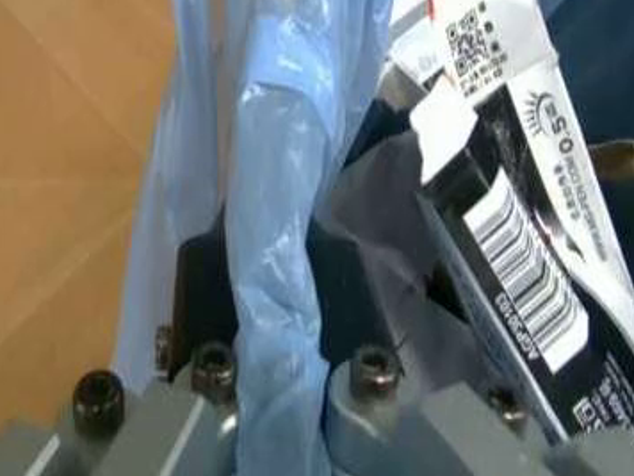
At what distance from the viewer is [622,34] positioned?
225 mm

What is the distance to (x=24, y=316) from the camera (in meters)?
0.55

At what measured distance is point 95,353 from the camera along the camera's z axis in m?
0.54

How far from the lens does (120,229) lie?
60.8 centimetres

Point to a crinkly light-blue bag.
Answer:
[262, 166]

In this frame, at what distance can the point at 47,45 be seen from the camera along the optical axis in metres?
0.72

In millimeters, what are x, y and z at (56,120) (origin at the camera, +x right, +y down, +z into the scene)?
(-318, -108, 666)

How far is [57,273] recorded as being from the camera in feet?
1.89

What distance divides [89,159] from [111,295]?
5.69 inches

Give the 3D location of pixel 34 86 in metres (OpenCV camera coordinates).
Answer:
(-0.357, -0.144, 0.686)

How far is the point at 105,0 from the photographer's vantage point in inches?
30.28

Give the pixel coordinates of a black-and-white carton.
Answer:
[520, 239]

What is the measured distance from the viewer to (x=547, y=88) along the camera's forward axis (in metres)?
0.18
